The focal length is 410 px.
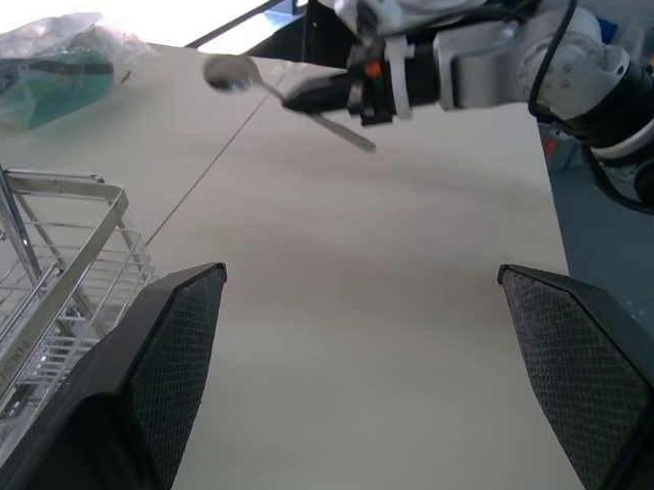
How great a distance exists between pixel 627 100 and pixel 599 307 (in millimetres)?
284

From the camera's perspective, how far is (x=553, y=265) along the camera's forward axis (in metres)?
0.37

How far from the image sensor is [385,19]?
28.5 cm

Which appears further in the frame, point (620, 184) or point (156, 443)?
point (620, 184)

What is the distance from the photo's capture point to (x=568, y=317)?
73 millimetres

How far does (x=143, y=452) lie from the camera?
0.06 meters

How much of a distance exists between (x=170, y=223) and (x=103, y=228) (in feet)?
0.67

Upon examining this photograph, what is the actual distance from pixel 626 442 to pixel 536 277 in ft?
0.11

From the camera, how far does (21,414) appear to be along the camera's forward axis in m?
0.23

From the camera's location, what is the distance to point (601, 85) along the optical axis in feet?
0.90

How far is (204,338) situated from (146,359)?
0.082ft

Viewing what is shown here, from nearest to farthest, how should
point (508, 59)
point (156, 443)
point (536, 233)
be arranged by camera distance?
1. point (156, 443)
2. point (508, 59)
3. point (536, 233)

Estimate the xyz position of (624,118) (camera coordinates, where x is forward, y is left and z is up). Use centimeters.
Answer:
(28.3, -20.9, 8.9)

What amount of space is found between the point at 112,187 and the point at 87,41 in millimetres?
444

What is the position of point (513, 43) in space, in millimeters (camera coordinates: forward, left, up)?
(272, -126, 136)

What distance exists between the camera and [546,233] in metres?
0.40

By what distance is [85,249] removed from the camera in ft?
0.60

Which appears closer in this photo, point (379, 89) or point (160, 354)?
point (160, 354)

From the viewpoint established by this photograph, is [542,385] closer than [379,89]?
Yes

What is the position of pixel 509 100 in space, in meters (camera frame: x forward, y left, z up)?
(0.294, -0.133, 0.106)

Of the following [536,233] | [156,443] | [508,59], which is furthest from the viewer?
[536,233]

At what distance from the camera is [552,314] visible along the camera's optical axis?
0.08 metres

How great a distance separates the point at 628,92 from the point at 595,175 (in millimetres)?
75
